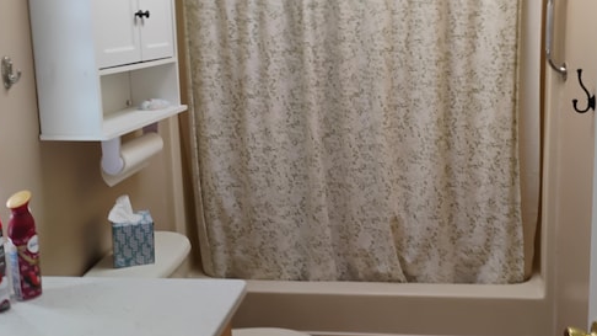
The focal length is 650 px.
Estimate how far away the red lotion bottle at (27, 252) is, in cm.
146.7
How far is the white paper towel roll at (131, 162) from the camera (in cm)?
194.2
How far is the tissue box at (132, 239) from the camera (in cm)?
195.4
